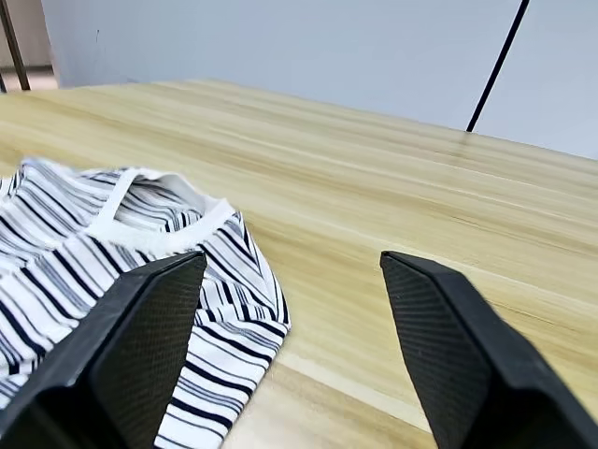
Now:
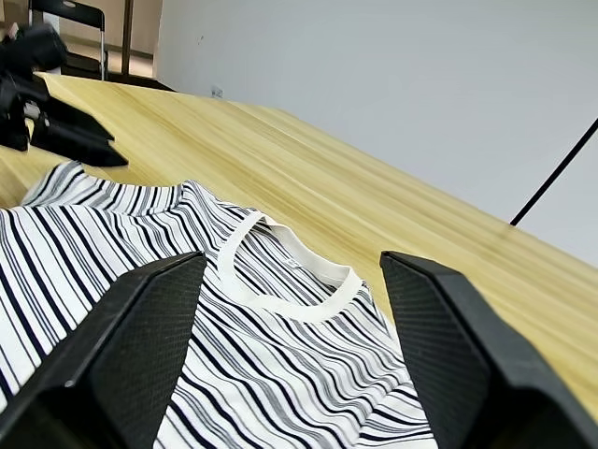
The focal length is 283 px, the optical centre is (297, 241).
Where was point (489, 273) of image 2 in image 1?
[464, 175]
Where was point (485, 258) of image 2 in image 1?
[456, 164]
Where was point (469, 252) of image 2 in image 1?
[440, 162]
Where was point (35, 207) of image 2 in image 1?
out of view
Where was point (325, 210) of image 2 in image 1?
[293, 158]
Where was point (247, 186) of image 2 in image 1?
[204, 155]
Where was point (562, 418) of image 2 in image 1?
on the gripper
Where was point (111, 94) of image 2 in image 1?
[19, 103]
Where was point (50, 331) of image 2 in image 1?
hidden
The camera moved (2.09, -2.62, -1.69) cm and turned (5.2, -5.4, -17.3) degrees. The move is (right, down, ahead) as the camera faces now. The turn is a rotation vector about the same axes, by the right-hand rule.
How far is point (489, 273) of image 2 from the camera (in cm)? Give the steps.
Match in image 1: (464, 175)
Lens distortion: small
Corrected for the turn = (464, 175) rotated by (-5.2, 5.4, 17.3) degrees = (509, 257)
Disparity in x = 509 - 489 = 20 px
Pixels from centre = 509 - 297 = 212 px
Depth = (focal length · move right - pixels from centre · move ahead) / disparity = (283 · 2.09 - 212 · (-1.69)) / 20 = (591.47 - (-358.28)) / 20 = 949.75 / 20 = 47.5 cm
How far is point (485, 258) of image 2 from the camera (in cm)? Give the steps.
Match in image 1: (456, 164)
Lens distortion: small
Corrected for the turn = (456, 164) rotated by (-5.2, 5.4, 17.3) degrees = (503, 244)
Disparity in x = 503 - 485 = 18 px
Pixels from centre = 503 - 297 = 206 px
Depth = (focal length · move right - pixels from centre · move ahead) / disparity = (283 · 2.09 - 206 · (-1.69)) / 18 = (591.47 - (-348.14)) / 18 = 939.61 / 18 = 52.2 cm
